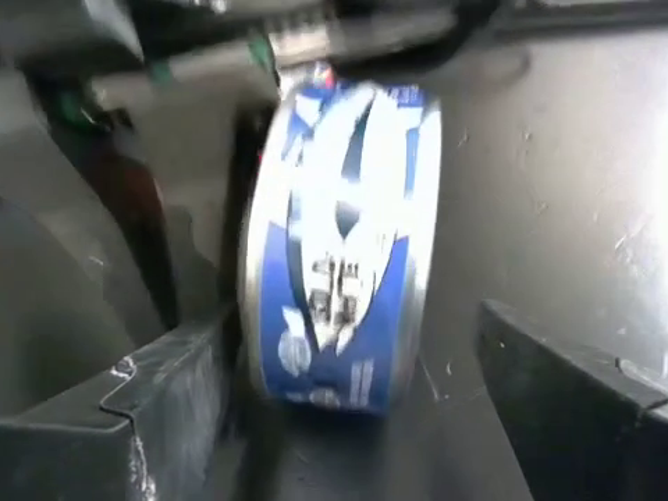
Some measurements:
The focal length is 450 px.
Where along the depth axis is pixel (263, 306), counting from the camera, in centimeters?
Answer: Maybe 8.9 centimeters.
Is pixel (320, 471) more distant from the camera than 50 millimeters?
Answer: Yes
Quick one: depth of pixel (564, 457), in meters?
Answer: Maybe 0.076 meters.
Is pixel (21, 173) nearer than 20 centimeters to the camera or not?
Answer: Yes
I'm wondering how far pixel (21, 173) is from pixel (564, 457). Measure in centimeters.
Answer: approx 11.6 centimeters
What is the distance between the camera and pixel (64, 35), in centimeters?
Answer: Roughly 9.2 centimeters.
